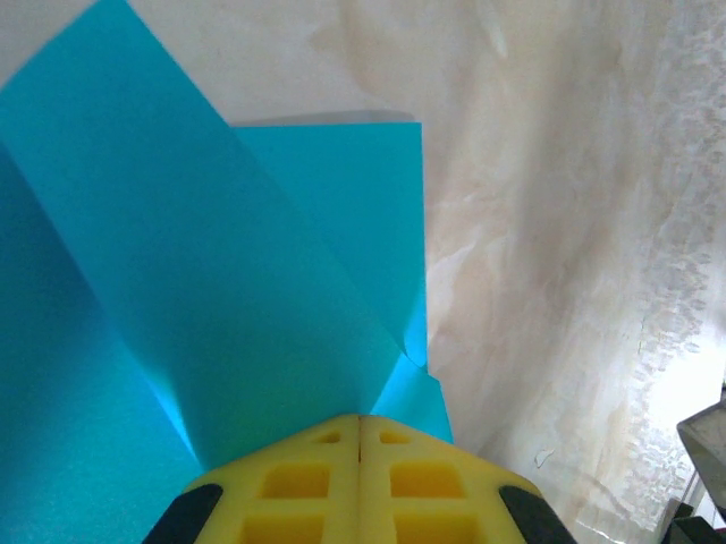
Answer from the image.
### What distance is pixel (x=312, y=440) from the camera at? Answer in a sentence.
Looking through the camera, pixel (x=312, y=440) is about 79 millimetres away.

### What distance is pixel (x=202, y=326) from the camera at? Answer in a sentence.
Looking through the camera, pixel (x=202, y=326) is about 68 millimetres away.

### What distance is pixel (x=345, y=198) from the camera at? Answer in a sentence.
Looking through the camera, pixel (x=345, y=198) is about 83 millimetres away.

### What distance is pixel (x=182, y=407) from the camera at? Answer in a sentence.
Looking through the camera, pixel (x=182, y=407) is about 67 millimetres away.

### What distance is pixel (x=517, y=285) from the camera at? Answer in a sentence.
Looking through the camera, pixel (x=517, y=285) is about 137 millimetres away.

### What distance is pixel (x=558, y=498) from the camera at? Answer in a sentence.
Looking through the camera, pixel (x=558, y=498) is about 189 millimetres away.

